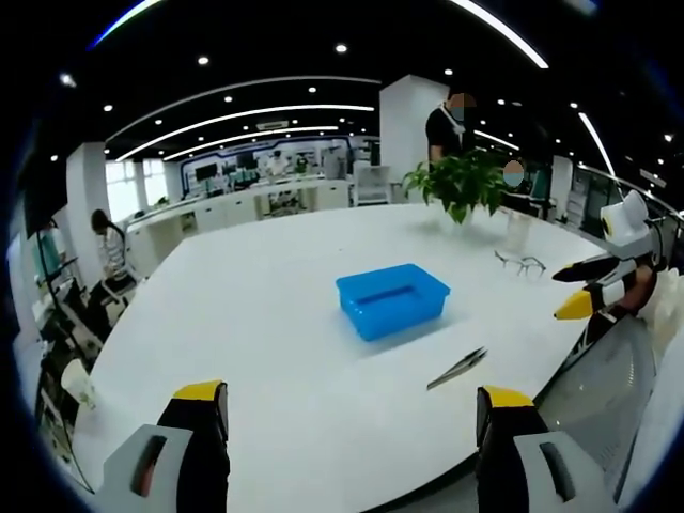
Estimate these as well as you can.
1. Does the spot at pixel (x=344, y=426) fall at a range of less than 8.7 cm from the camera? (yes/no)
no
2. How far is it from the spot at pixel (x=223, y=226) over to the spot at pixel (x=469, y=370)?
2.774 m
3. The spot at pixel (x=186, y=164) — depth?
4.199 m
